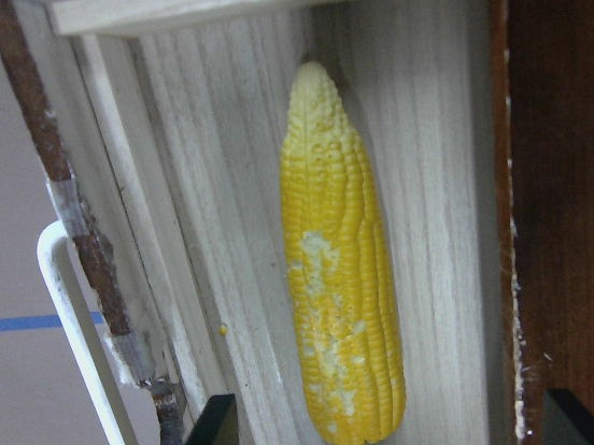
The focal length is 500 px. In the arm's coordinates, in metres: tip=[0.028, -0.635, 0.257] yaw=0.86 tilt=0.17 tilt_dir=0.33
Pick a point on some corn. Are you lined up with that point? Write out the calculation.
Corn: pixel (336, 248)
Going straight down, the gripper lands at: (348, 309)
Offset right in the picture ≈ -0.006 m
Offset up in the picture ≈ 0.032 m
Picture right, in the arm's axes = (cos(yaw), sin(yaw)) = (cos(0.86), sin(0.86)) = (0.652, 0.758)
Picture up, in the arm's axes = (-sin(yaw), cos(yaw)) = (-0.758, 0.652)
Move = offset right × picture right + offset up × picture up = -0.006 × (0.652, 0.758) + 0.032 × (-0.758, 0.652) = (-0.028, 0.016) m
Target = tip + move = (0.028, -0.635) + (-0.028, 0.016) = (0.000, -0.619) m
Length of the move = √((-0.028)² + 0.016²) = 0.032 m
Lined up (within 0.02 m)? 0.032 ≥ 0.02, so no
